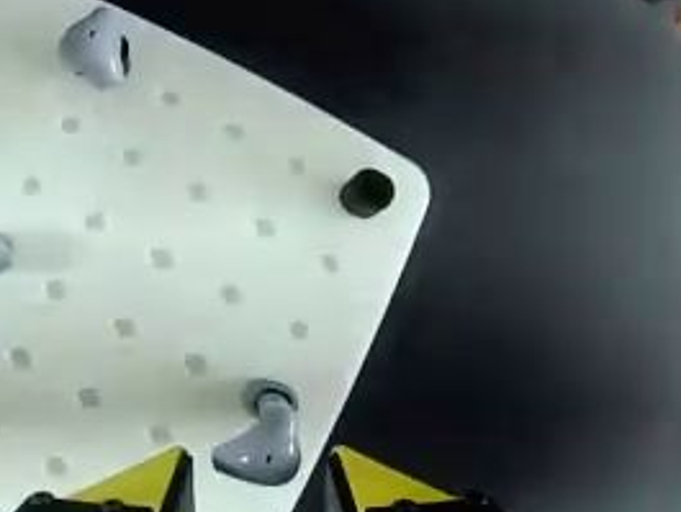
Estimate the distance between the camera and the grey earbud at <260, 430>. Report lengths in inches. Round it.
4 inches.
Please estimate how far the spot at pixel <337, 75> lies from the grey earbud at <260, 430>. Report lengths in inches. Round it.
Looks like 4 inches.
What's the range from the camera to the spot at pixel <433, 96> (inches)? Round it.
7 inches or so.
